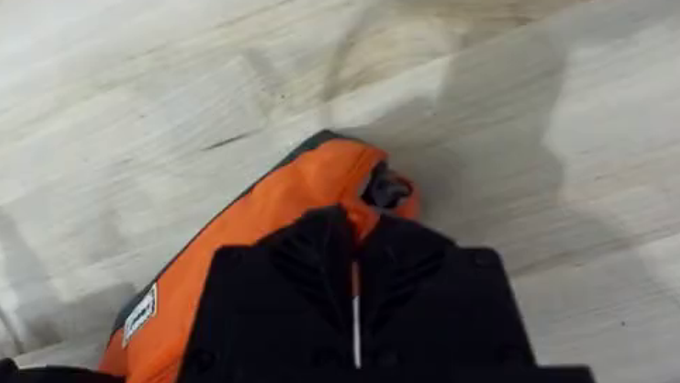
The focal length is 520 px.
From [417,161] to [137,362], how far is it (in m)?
0.192

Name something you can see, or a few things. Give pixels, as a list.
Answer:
- bag (254, 240)

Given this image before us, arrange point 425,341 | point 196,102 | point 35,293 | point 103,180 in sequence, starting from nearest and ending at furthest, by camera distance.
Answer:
point 425,341, point 196,102, point 103,180, point 35,293

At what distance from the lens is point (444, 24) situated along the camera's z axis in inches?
11.16

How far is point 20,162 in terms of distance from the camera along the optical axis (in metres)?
0.353

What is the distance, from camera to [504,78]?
0.927 feet

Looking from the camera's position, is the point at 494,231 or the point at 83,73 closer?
the point at 494,231

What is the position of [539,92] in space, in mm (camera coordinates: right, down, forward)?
(110, -55, 280)

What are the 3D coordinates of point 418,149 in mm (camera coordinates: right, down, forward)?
(46, -24, 300)

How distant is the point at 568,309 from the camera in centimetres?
30.1

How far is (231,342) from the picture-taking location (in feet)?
0.403

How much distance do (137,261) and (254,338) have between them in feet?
0.835

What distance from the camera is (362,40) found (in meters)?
0.294

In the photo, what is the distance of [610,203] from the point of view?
0.284m

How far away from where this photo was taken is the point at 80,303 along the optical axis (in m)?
0.365

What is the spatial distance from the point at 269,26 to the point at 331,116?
6.4cm

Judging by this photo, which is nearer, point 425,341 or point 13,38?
point 425,341

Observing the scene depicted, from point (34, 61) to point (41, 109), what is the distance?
3.1 centimetres
